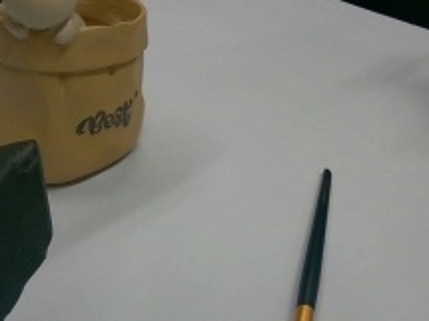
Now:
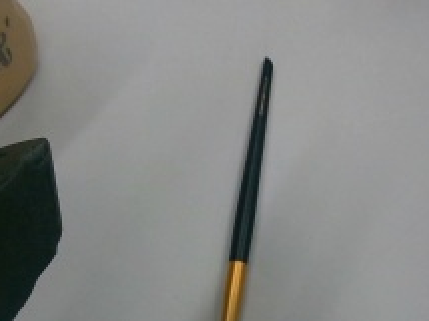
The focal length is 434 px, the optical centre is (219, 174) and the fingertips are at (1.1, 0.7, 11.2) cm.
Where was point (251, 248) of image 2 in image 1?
[317, 296]
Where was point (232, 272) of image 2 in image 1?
[300, 314]
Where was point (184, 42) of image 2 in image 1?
[257, 150]
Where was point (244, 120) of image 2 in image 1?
[307, 207]
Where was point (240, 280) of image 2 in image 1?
out of view
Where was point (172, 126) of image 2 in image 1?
[244, 201]
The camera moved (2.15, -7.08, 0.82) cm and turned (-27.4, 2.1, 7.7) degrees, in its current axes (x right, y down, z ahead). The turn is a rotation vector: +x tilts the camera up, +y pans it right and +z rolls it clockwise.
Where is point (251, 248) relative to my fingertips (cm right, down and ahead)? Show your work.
Match in image 1: (317, 296)
Lens distortion: small
Without the rotation = (317, 296) rotated by (27.4, -2.1, -7.7) degrees = (300, 72)
Shift in y = 72 - 248 = -176 px
Pixels from centre = 72 - 174 = -102 px
Depth = (focal length * move down - pixels from centre * move ahead) / shift = (434 * (-7.08) - (-102) * 0.82) / (-176) = (-3072.72 - (-83.64)) / (-176) = -2989.08 / (-176) = 17.0 cm
Right of the camera = (x - centre x) * depth / focal length = (251 - 219) * 17.0 / 434 = 1.3 cm
Down from the camera = (y - centre y) * depth / focal length = (248 - 174) * 17.0 / 434 = 2.9 cm
From the fingertips = (right, down, depth) - fingertips = (1.3, 2.9, 17.0) - (1.1, 0.7, 11.2) = (0.2, 2.2, 5.8) cm
Between the fingers? no
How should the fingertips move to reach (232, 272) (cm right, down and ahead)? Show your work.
Match in image 1: (300, 314)
Lens distortion: small
Without the rotation = (300, 314) rotated by (27.4, -2.1, -7.7) degrees = (285, 91)
Shift in y = 91 - 272 = -181 px
Pixels from centre = 91 - 174 = -83 px
Depth = (focal length * move down - pixels from centre * move ahead) / shift = (434 * (-7.08) - (-83) * 0.82) / (-181) = (-3072.72 - (-68.06)) / (-181) = -3004.66 / (-181) = 16.6 cm
Right of the camera = (x - centre x) * depth / focal length = (232 - 219) * 16.6 / 434 = 0.5 cm
Down from the camera = (y - centre y) * depth / focal length = (272 - 174) * 16.6 / 434 = 3.7 cm
From the fingertips = (right, down, depth) - fingertips = (0.5, 3.7, 16.6) - (1.1, 0.7, 11.2) = (-0.6, 3.0, 5.4) cm
Between the fingers? no
